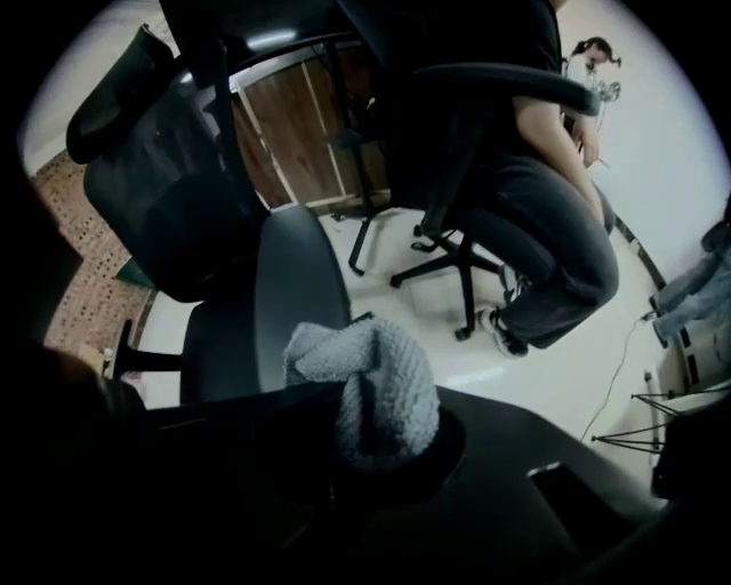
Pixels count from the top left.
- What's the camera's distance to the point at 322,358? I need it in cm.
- 8.2 centimeters
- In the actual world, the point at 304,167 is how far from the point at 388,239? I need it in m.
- 0.707 meters
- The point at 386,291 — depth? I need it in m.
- 0.827 meters
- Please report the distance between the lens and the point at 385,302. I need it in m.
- 0.802 meters
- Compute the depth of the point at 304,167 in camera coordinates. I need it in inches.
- 35.9 inches
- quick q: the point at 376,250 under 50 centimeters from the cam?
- nope
